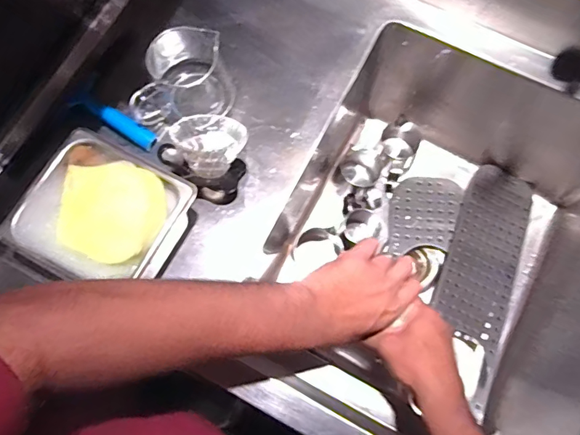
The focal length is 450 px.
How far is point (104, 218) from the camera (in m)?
0.507
